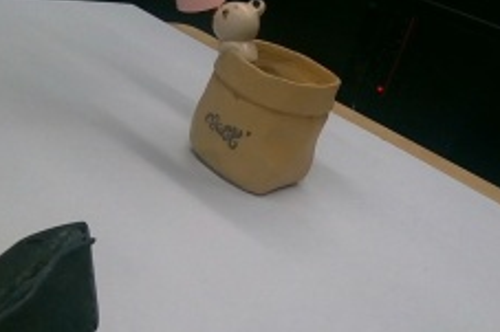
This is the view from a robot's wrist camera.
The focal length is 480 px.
Edge to edge, the small tan holder spans 76 mm.
Seen from the camera, the small tan holder lies at a depth of 272 mm.
